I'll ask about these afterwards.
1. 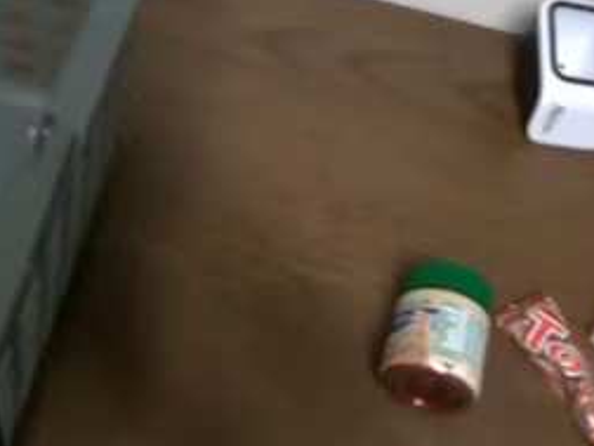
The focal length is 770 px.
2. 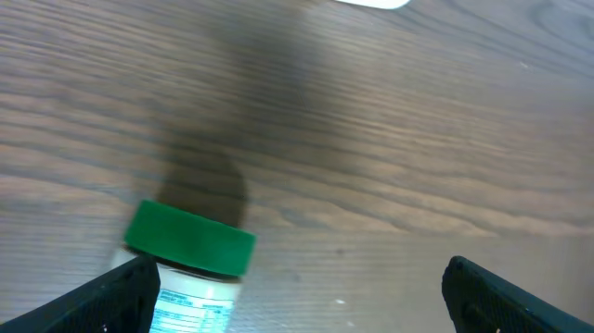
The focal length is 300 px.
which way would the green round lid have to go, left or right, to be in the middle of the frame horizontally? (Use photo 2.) right
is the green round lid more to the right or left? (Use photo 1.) right
